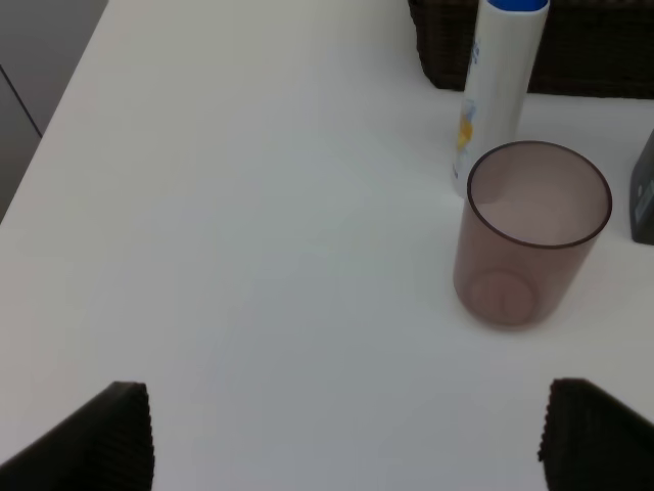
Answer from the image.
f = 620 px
* **camera-to-point at (x=378, y=365) distance (cm):** 37.0
* **the point at (x=264, y=148) z-depth (cm):** 48.1
* **distance from camera to the point at (x=353, y=246) (cm):** 42.2
* **which farther the point at (x=26, y=86) vs the point at (x=24, y=241):** point at (x=26, y=86)
* **camera proximity the point at (x=516, y=445) vs the point at (x=356, y=178):** point at (x=516, y=445)
